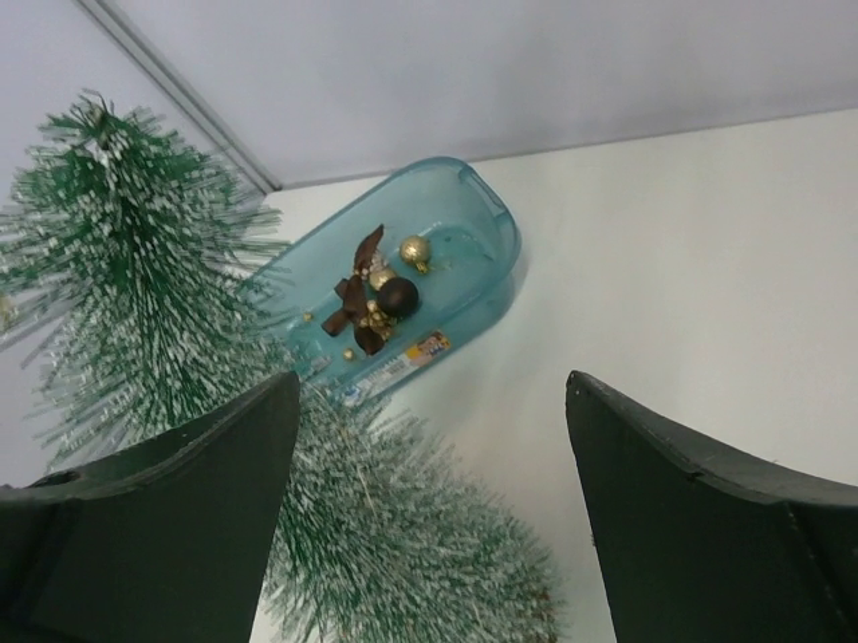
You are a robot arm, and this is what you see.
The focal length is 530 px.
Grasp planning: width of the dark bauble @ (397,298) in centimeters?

Approximately 4.7 centimetres.

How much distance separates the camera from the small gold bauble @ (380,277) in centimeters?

Roughly 62.2 centimetres.

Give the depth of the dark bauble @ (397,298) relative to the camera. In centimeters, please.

58.5 centimetres.

